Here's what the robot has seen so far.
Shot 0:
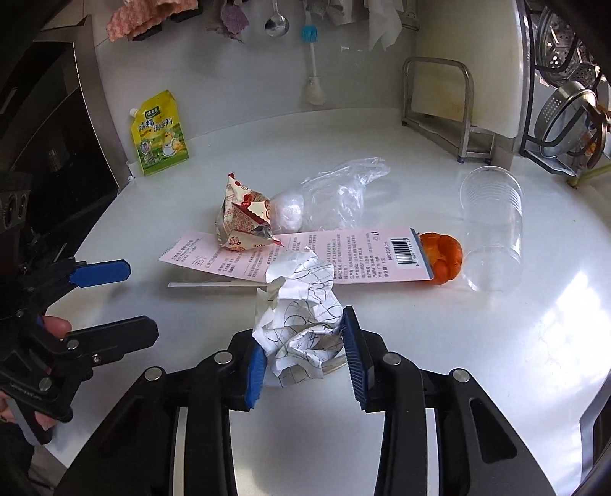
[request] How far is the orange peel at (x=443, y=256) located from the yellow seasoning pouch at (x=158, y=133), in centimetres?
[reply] 55.4 cm
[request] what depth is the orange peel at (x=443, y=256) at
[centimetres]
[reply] 13.8 cm
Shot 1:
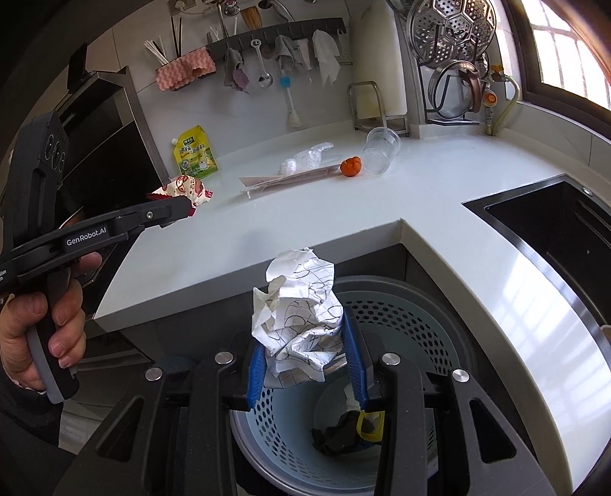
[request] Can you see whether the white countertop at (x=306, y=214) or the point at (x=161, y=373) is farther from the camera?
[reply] The white countertop at (x=306, y=214)
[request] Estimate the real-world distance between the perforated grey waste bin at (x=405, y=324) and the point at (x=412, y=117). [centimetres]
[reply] 53.7 cm
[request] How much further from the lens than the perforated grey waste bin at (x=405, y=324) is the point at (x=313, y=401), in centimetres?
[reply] 10.4 cm
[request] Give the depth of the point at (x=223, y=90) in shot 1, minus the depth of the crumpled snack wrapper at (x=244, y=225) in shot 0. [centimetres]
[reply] 41.4 cm
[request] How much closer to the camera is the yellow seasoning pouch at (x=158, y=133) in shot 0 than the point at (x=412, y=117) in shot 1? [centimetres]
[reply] 11.9 cm
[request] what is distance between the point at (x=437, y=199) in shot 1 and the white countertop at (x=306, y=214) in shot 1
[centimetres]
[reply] 18.4 cm
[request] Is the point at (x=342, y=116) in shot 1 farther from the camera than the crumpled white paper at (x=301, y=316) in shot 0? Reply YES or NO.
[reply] YES
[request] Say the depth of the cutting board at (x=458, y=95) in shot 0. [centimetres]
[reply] 23.7 cm
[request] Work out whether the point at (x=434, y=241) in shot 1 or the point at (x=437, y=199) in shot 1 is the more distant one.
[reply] The point at (x=437, y=199) in shot 1
